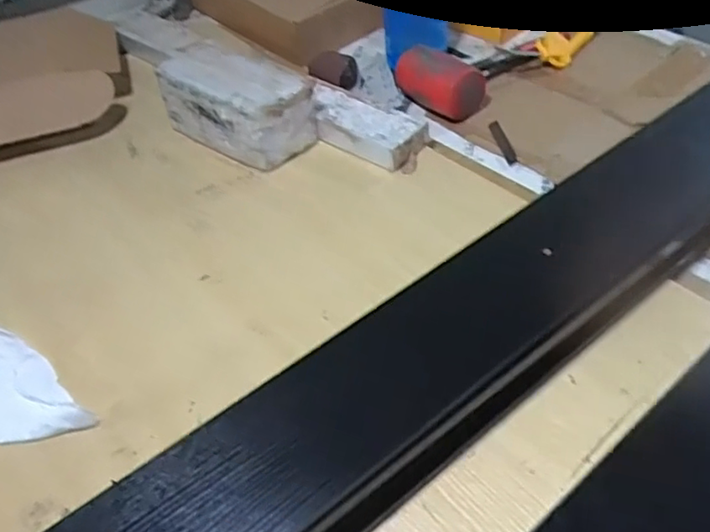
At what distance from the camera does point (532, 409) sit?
54.9 cm

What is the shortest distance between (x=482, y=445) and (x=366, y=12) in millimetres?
832

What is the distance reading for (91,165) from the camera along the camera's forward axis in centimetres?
88.6

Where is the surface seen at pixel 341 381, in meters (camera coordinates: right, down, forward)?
(-0.012, 0.096, 0.510)

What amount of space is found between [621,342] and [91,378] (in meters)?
0.543

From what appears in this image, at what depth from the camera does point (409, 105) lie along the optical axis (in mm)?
959

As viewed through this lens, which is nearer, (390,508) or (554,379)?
(390,508)

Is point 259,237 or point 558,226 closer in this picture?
point 558,226

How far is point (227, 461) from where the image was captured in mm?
467

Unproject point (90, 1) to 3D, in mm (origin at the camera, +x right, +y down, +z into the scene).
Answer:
(-489, -489, 1130)

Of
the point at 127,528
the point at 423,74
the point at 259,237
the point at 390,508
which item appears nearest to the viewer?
the point at 127,528

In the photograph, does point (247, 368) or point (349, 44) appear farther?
point (349, 44)

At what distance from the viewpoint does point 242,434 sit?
1.582 ft

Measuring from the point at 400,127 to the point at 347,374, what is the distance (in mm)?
418

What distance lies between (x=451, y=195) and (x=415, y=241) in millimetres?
88

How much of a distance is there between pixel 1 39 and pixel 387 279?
2.326 ft

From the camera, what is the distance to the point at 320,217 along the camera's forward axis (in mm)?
764

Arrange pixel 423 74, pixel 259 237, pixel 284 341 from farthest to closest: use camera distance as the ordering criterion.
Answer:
pixel 423 74, pixel 259 237, pixel 284 341

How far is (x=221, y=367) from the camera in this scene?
614mm

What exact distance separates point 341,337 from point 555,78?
63.0 centimetres

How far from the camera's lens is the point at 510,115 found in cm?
89.7

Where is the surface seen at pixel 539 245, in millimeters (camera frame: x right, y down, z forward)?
(178, -20, 591)

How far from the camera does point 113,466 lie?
21.93 inches
